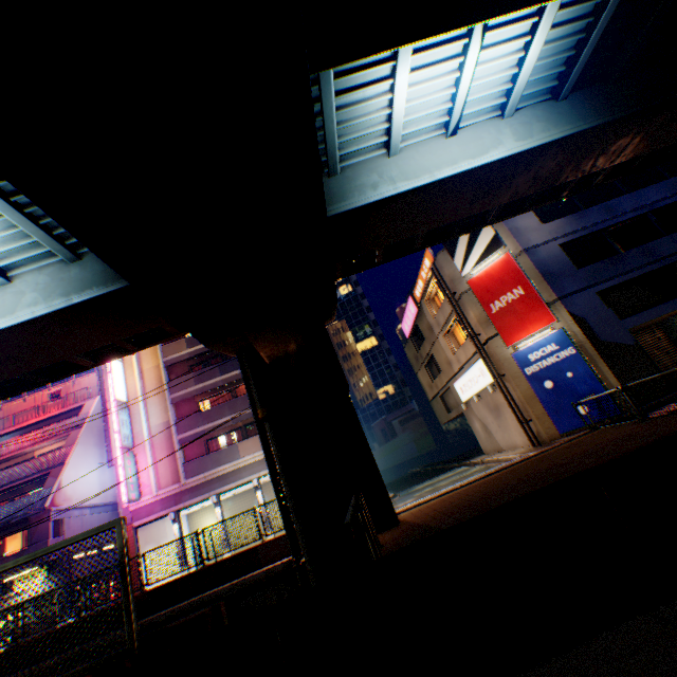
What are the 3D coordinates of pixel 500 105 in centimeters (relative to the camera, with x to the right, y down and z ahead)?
(459, -659, 956)

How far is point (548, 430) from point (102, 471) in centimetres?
3270

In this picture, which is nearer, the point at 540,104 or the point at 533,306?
the point at 540,104

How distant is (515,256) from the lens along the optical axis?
17.5 metres

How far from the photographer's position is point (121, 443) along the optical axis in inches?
898

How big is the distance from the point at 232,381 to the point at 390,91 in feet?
71.8

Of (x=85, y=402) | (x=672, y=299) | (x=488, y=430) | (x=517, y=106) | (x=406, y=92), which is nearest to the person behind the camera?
(x=406, y=92)

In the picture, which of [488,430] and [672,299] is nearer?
[672,299]

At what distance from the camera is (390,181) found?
9.01 meters

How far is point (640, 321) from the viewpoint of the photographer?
15.8 meters

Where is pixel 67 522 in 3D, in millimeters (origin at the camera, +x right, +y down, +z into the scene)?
(-18624, 12597, 23234)

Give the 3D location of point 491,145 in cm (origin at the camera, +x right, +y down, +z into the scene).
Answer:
(419, -529, 928)

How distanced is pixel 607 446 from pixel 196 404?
83.2 ft

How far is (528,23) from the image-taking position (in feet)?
25.2

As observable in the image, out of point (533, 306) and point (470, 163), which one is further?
point (533, 306)

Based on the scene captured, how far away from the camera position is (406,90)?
26.4 feet

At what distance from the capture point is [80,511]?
24609 mm

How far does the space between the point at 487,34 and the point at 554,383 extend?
46.5 ft

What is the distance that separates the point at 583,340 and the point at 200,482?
24134 mm

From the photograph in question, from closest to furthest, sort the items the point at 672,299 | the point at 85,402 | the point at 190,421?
the point at 672,299 < the point at 190,421 < the point at 85,402

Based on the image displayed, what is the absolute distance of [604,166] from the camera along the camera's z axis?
446 inches

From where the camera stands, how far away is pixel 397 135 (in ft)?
28.8

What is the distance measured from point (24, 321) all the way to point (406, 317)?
26.0 meters
